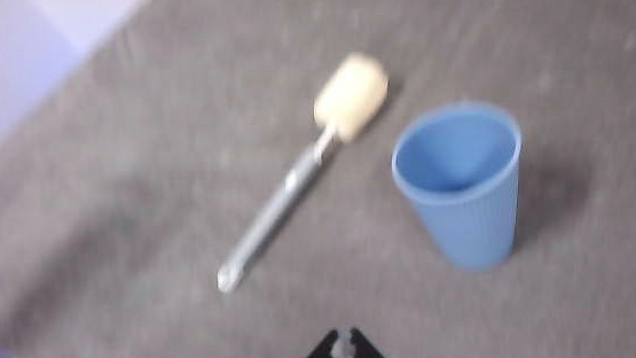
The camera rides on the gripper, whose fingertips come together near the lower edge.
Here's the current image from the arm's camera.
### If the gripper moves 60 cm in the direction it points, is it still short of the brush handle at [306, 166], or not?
no

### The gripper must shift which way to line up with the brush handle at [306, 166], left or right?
left

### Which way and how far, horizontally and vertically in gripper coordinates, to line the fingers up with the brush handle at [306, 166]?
3.7 cm to the left and 4.2 cm down

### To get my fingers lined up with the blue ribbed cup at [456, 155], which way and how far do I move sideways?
8.3 cm to the right

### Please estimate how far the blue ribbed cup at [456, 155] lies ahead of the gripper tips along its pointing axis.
26.3 cm

